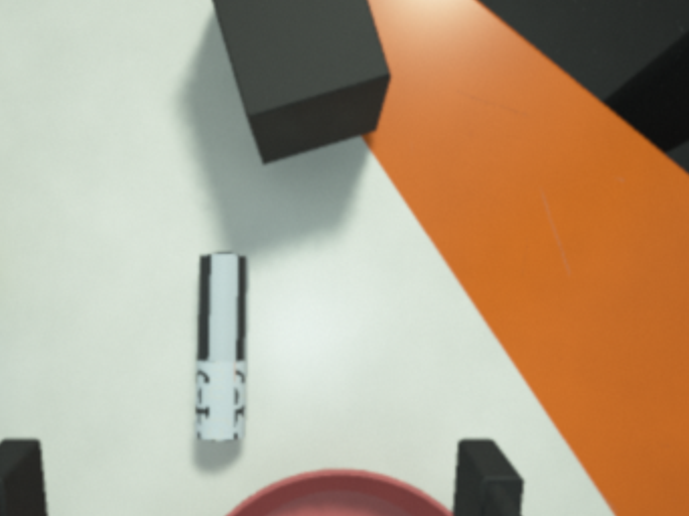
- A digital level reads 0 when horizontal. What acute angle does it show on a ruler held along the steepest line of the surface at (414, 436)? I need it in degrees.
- 0°.
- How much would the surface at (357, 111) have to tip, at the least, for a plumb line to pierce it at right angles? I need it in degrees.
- 90°.
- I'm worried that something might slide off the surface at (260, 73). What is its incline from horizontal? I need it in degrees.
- 0°.
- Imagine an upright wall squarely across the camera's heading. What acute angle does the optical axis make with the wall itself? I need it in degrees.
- 7°.
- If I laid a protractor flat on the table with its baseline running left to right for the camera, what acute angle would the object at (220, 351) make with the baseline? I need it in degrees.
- 89°.
